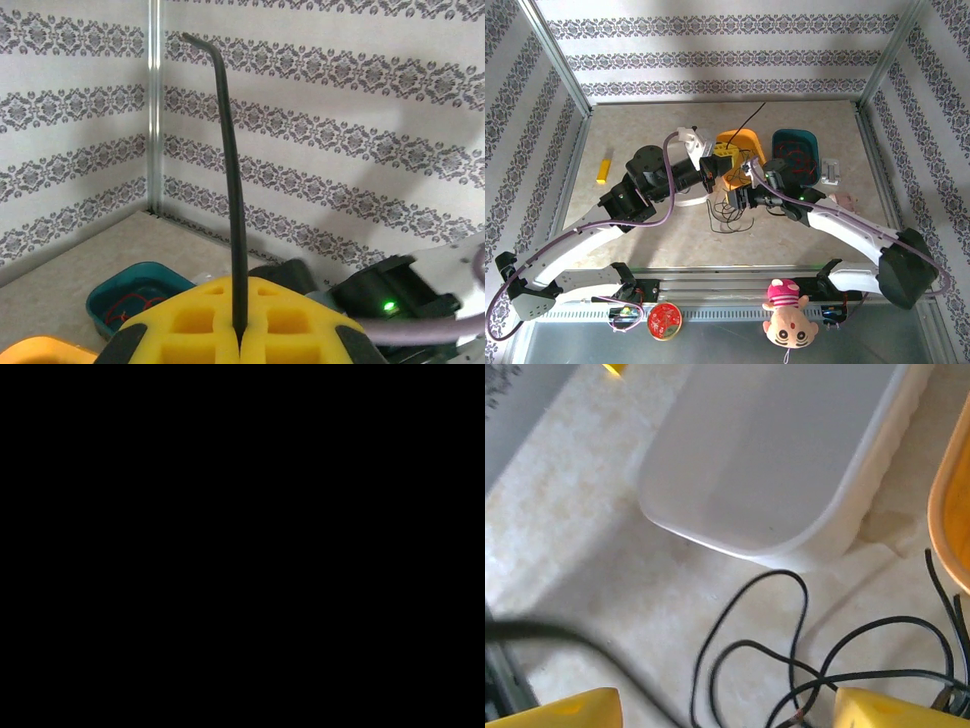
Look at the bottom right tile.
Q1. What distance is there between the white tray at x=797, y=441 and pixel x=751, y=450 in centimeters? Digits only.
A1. 4.0

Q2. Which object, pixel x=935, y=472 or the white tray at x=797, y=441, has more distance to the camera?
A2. white tray at x=797, y=441

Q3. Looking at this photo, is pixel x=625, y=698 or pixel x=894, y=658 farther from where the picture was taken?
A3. pixel x=625, y=698

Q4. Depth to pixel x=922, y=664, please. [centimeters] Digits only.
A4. 21.3

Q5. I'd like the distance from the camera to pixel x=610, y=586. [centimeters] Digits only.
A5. 36.2

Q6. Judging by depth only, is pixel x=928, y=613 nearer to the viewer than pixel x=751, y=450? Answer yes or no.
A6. Yes.

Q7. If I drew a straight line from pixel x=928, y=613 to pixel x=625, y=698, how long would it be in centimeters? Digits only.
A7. 22.4

